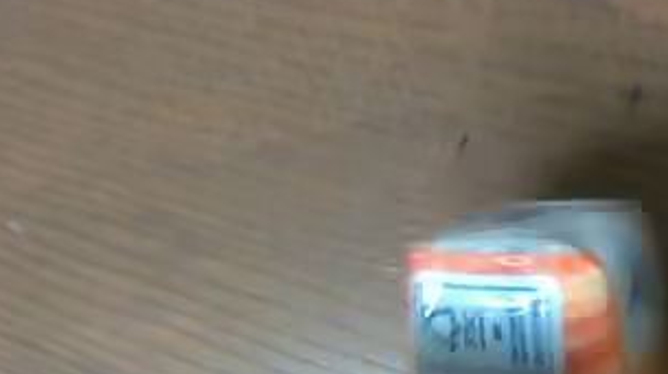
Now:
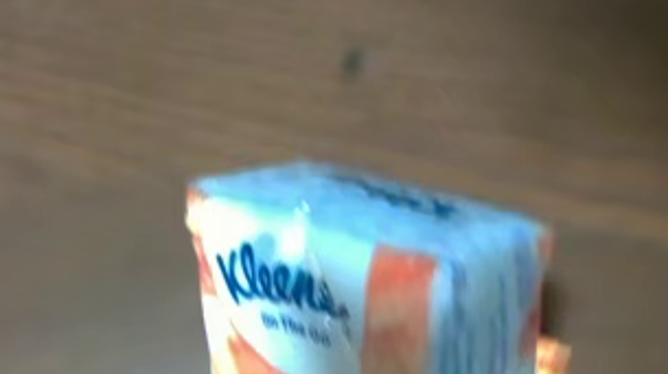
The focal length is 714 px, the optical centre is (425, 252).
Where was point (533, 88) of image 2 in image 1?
out of view
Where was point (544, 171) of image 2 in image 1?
out of view
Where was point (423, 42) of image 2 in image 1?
out of view
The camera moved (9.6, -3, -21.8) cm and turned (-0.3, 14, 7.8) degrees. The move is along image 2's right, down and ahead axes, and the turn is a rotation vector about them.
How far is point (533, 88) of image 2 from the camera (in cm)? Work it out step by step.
In image 1: out of view, so can't triangulate
Estimated depth ≈ 38.3 cm
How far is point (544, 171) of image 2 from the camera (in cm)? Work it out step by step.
In image 1: out of view, so can't triangulate
Estimated depth ≈ 38.0 cm
